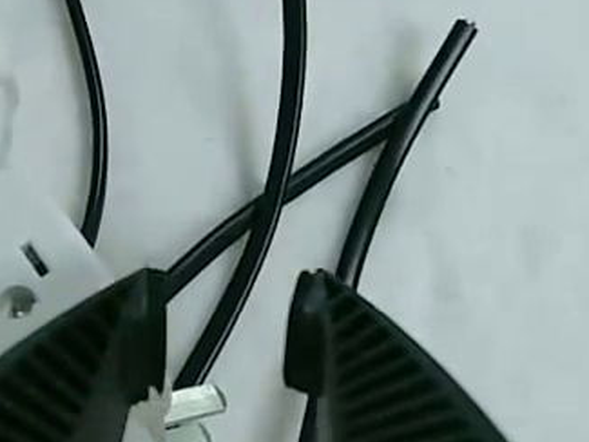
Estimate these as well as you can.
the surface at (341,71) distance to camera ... 19.2 cm
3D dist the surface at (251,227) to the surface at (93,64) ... 5.1 cm
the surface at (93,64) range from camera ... 17.8 cm
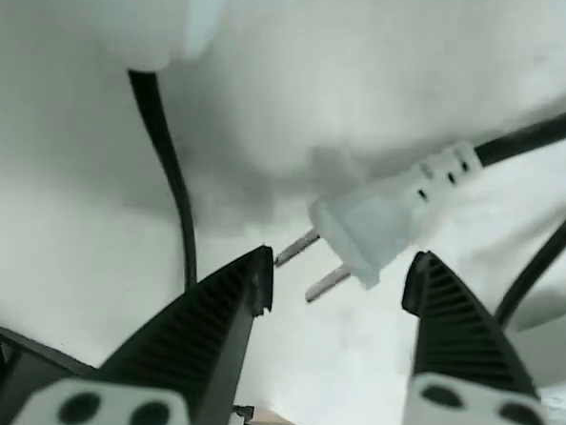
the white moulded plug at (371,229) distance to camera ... 10.5 cm
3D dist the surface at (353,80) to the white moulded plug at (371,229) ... 3.7 cm
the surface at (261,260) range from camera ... 12.1 cm
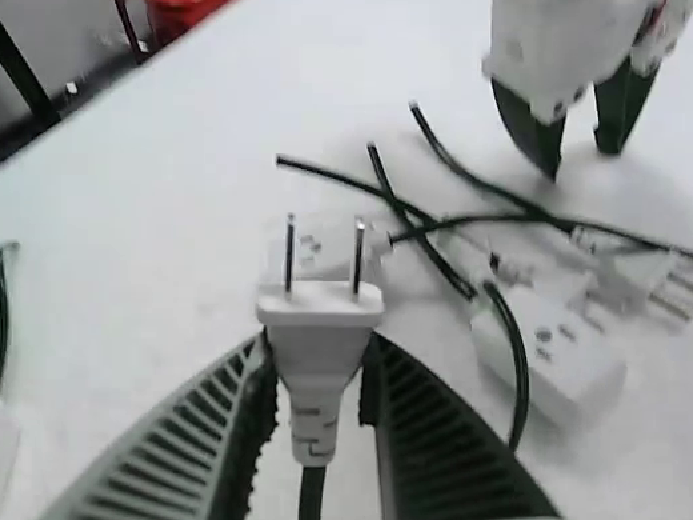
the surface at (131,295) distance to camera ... 30.8 cm
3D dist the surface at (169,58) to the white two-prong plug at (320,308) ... 44.0 cm
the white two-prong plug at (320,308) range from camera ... 11.7 cm
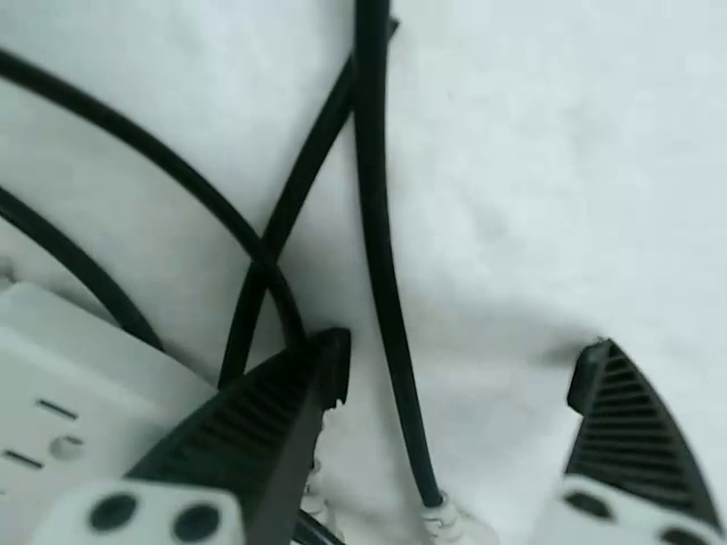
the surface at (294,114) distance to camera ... 8.9 cm
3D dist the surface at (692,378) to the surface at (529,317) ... 4.5 cm
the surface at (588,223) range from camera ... 10.0 cm
